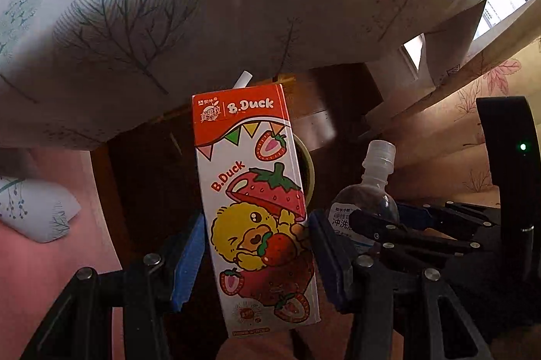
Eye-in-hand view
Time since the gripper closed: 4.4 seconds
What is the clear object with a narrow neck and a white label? A clear bottle
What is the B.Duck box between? The B.Duck box is between the blue-padded jaws of the gripper.
Edge to edge, how wide is the strawberry drink carton near (256, 202)? 2.0 in
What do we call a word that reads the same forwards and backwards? A word that reads the same forwards and backwards is called a palindrome.
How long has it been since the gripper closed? It has been 4.4 seconds since the gripper closed.
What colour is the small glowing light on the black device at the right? Green
